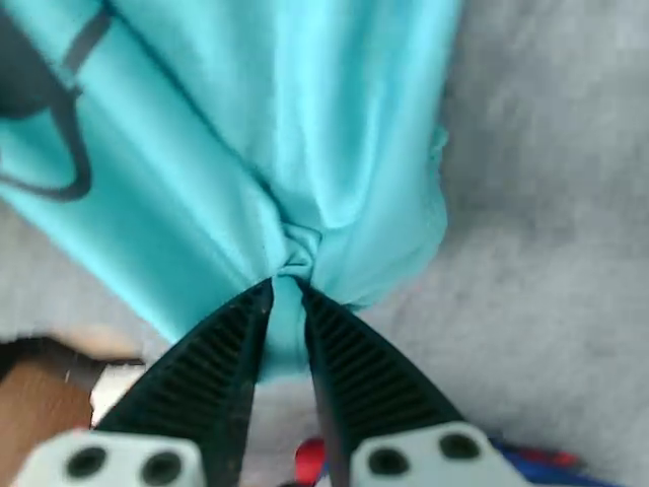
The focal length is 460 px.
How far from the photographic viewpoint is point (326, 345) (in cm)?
10.5

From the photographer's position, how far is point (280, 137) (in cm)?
12.7

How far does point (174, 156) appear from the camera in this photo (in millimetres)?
128

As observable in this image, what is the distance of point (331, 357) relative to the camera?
0.10 metres

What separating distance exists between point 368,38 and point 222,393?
8.5cm

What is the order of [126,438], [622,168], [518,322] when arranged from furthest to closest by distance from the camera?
1. [518,322]
2. [622,168]
3. [126,438]

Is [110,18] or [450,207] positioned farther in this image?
[450,207]

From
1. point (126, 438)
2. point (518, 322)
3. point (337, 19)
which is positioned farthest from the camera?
point (518, 322)

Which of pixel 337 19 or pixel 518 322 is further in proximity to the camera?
pixel 518 322

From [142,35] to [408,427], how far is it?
0.357ft

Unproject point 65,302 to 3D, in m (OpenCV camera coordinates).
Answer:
(-0.123, 0.032, 0.225)

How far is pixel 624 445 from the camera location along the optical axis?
0.22 metres

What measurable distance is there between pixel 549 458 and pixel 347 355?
19.4 cm

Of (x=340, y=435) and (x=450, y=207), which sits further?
(x=450, y=207)

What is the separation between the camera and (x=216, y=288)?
148 mm

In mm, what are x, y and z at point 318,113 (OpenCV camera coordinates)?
(0, -31, 116)

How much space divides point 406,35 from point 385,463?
0.09 meters

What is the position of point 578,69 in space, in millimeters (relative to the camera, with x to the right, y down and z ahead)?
(61, -40, 110)

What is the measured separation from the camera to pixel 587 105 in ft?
0.38

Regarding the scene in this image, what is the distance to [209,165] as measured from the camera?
130 mm

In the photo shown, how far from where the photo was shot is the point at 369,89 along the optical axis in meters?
0.12

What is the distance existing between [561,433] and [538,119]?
174 mm

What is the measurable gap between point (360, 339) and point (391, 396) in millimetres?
18
